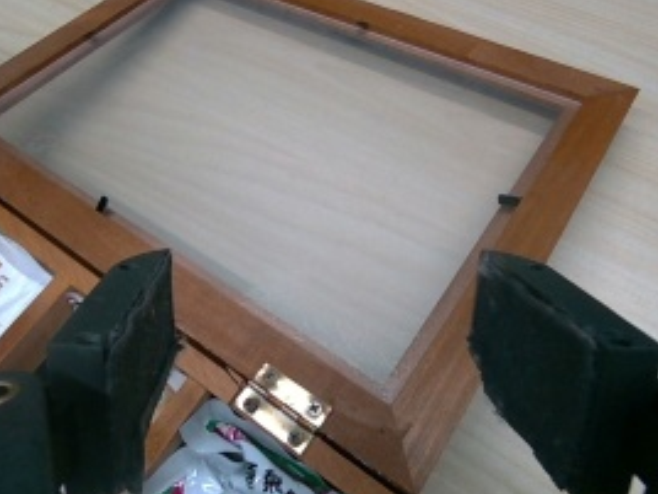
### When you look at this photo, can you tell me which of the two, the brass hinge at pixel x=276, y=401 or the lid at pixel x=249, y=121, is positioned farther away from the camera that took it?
the lid

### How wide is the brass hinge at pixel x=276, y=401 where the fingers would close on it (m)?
roughly 0.015 m

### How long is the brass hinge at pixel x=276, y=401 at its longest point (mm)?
roughly 22 mm

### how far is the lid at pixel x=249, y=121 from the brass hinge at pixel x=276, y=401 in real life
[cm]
roughly 16.0 cm

